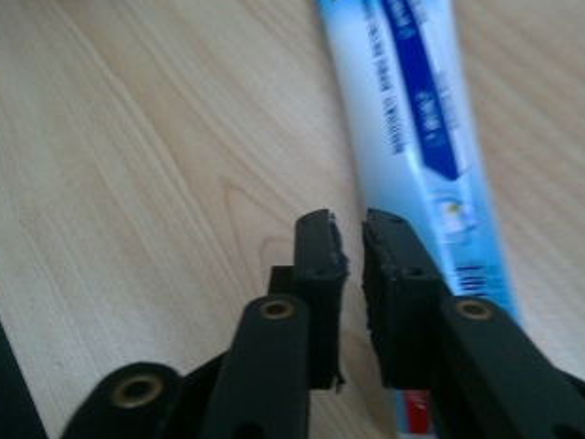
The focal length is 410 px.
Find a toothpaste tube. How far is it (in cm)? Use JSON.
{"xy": [391, 40], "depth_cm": 14.0}
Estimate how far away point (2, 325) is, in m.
0.15
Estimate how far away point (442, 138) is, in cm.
12.7
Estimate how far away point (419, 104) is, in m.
0.13
